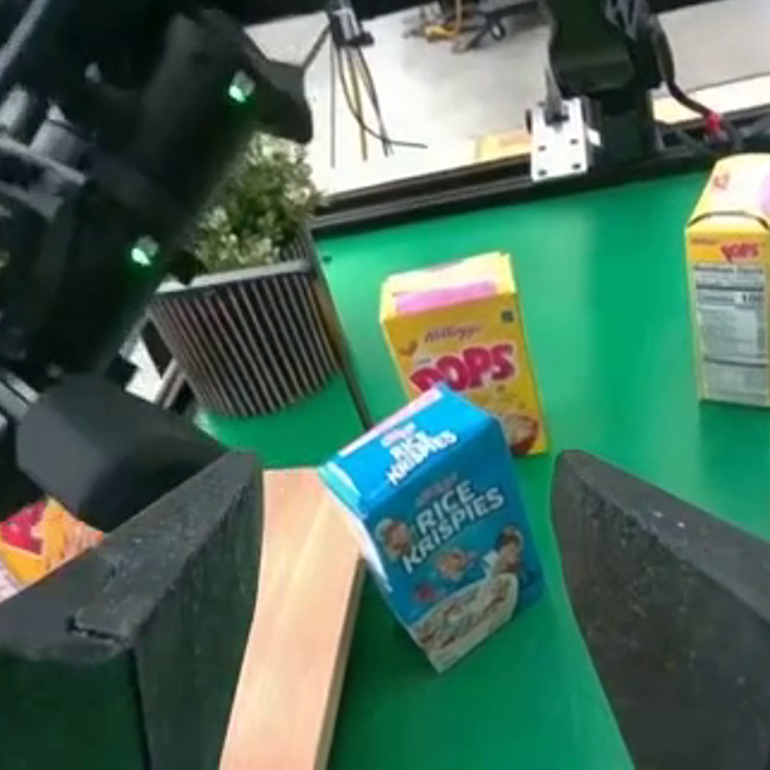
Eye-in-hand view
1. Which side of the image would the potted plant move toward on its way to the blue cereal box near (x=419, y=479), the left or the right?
right
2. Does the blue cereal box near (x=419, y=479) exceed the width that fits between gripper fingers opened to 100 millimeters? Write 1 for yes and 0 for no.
0
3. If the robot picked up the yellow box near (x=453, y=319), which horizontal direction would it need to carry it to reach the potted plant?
left
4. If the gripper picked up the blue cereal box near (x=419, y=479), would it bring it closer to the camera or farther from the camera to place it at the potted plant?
farther
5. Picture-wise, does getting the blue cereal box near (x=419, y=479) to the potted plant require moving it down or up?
up
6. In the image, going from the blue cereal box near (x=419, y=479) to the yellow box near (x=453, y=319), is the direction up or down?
up
